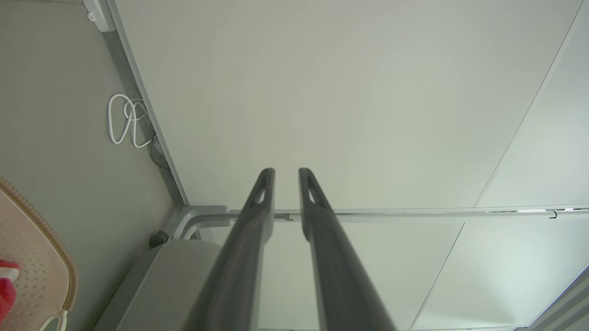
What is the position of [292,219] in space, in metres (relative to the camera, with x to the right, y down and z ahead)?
(-0.008, 0.268, 0.975)

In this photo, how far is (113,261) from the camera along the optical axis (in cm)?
63.5

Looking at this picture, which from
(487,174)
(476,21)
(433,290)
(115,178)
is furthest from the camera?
(433,290)

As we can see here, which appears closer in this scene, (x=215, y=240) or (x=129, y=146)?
(x=129, y=146)

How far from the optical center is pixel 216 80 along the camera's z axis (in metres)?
0.658

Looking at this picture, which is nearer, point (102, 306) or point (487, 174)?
point (102, 306)

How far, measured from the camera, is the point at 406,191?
87.4 centimetres

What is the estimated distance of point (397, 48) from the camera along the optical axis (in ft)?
1.977

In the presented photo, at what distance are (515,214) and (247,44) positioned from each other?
1.212 meters

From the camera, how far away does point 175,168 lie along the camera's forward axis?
2.759 feet

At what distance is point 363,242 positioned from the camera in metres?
1.025

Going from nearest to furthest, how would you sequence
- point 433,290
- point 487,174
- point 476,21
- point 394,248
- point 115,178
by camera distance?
point 476,21 → point 115,178 → point 487,174 → point 394,248 → point 433,290

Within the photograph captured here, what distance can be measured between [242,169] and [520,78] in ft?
3.058

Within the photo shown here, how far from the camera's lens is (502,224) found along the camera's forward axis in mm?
922

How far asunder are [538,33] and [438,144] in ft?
1.283

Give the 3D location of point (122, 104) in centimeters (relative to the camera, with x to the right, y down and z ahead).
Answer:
(-53.5, -16.9, 68.2)

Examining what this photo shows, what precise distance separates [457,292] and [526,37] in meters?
1.305

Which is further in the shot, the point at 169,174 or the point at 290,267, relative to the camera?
the point at 290,267

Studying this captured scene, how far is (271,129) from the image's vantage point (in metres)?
0.743

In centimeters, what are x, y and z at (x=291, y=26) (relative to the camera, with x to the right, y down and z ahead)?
(-0.7, -34.5, 57.9)

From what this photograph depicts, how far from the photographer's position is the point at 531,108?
26.66 inches

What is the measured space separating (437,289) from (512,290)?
461 mm

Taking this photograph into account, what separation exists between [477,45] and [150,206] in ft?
3.815
